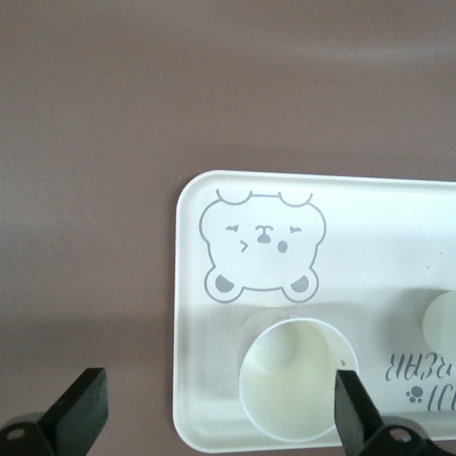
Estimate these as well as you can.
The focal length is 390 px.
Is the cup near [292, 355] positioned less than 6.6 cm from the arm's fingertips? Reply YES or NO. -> NO
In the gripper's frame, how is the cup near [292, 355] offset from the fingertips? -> right: 4.9 cm; down: 4.2 cm; forward: 15.0 cm
